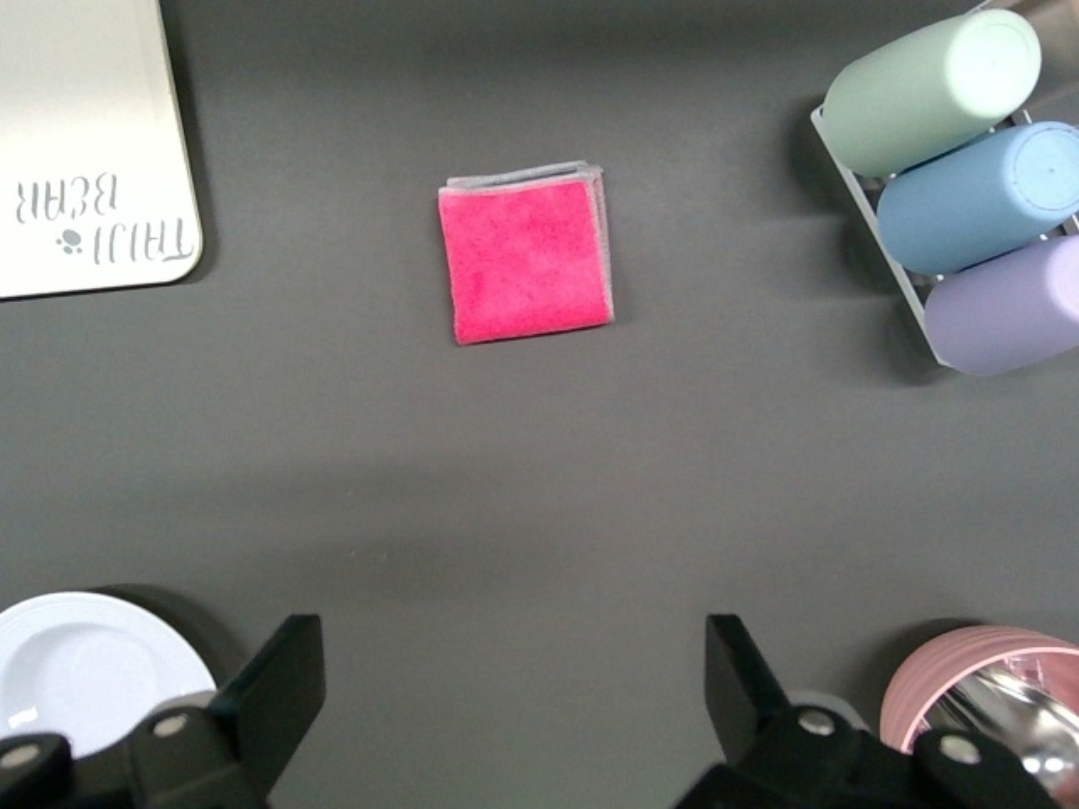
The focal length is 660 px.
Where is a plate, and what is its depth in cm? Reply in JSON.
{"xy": [91, 661], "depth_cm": 55.8}
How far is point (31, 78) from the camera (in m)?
0.48
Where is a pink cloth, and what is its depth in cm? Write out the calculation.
Position in the image: (526, 231)
Edges: (517, 171), (538, 334)
Size in the image = sqrt((538 - 517)**2 + (334 - 171)**2) = 164 px
Physical size ~ 12.2 cm
Depth = focal length * physical size / size in the image = 660 * 12.2 / 164 = 49.1 cm
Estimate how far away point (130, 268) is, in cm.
50.4
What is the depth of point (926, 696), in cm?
46.8
